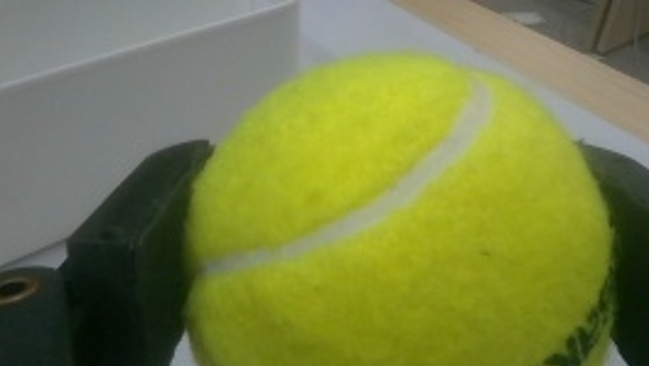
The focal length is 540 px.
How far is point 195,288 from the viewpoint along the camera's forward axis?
79mm

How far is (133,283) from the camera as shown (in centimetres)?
6.8

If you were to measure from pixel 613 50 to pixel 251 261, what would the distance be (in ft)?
6.556

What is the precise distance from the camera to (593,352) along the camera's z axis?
0.241 feet

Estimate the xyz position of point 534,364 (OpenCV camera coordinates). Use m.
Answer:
(0.026, 0.022, 0.067)

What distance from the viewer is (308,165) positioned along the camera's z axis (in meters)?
0.070

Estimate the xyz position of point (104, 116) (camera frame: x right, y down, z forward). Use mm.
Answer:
(-99, -30, 242)

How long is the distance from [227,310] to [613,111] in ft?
1.320

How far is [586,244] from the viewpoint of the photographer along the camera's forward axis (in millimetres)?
71

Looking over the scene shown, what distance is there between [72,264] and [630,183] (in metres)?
0.081

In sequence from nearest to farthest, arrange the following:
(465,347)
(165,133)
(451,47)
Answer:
(465,347), (165,133), (451,47)

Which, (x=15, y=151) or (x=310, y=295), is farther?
(x=15, y=151)

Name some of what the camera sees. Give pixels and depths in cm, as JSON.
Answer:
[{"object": "white bin", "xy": [38, 89], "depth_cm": 21.7}, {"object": "ball", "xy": [401, 249], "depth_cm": 6.4}]

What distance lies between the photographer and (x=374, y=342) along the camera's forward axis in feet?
0.209

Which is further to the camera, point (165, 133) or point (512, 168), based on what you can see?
point (165, 133)

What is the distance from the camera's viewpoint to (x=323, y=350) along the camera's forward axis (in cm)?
6.5

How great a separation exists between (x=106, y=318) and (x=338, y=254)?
0.100ft

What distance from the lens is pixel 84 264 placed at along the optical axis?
6.8 cm
